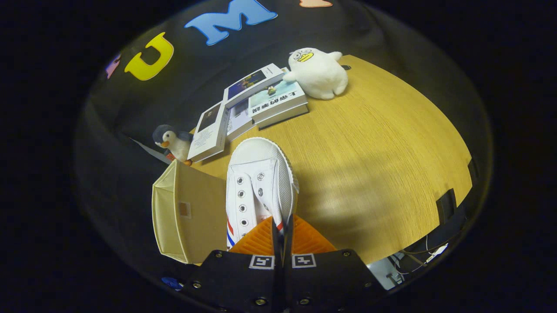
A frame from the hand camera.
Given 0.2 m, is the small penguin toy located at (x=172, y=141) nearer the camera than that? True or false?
false

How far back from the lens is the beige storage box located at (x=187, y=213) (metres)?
0.217

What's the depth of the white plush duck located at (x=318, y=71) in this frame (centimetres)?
29.1

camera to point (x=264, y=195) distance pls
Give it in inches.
5.5

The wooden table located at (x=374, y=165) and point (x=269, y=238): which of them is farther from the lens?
wooden table located at (x=374, y=165)

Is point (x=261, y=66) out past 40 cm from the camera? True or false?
true

